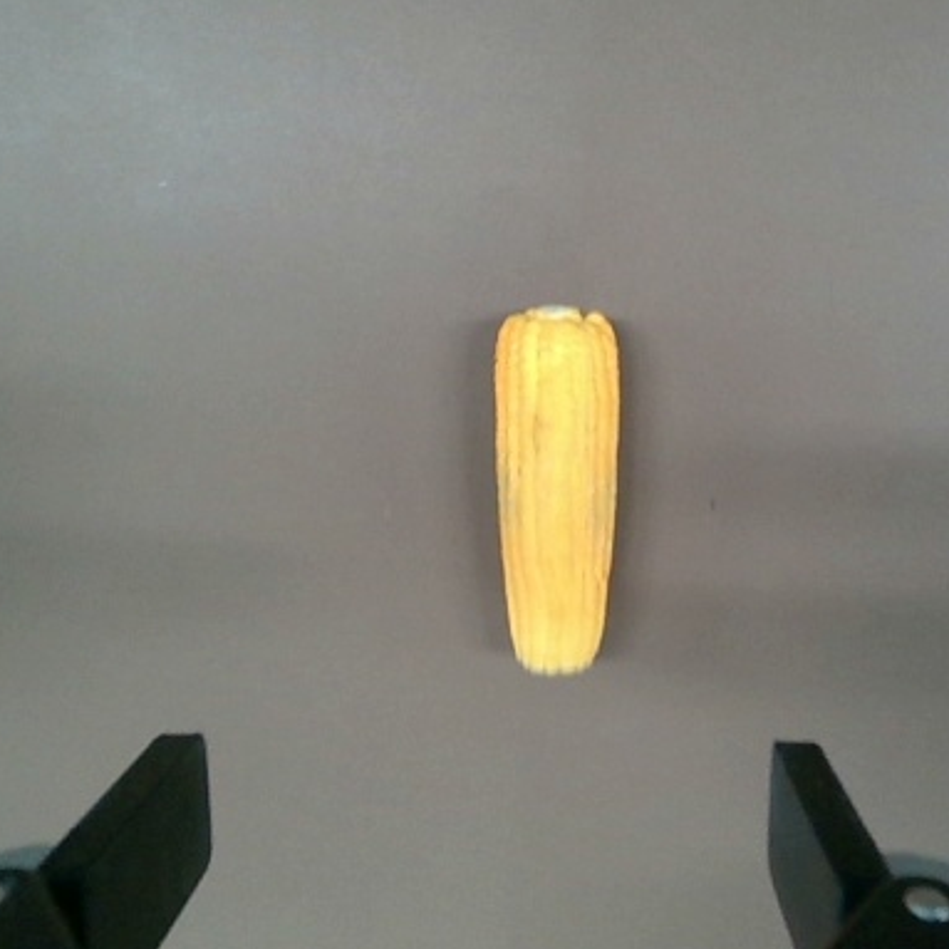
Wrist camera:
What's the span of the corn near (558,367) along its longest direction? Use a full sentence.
From one end to the other, the corn near (558,367) is roughly 15.7 centimetres.
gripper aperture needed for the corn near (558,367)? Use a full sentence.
The width of the corn near (558,367) is 4.8 centimetres.
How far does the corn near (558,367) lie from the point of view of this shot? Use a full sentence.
The camera is separated from the corn near (558,367) by 37.8 centimetres.
